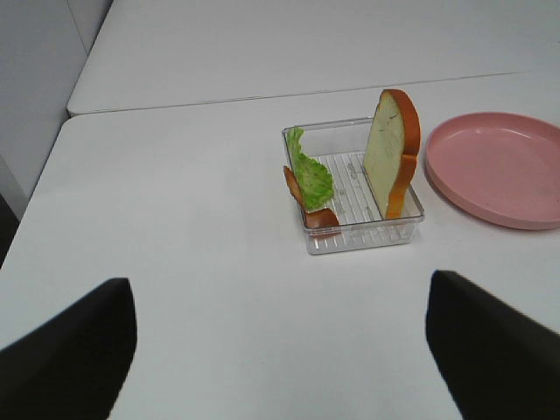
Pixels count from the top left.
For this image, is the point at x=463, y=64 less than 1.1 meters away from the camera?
yes
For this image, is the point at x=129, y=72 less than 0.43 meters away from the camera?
no
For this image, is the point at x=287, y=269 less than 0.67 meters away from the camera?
yes
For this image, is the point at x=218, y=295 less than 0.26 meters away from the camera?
no
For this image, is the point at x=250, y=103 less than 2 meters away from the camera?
yes
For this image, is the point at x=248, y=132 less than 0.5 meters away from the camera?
no
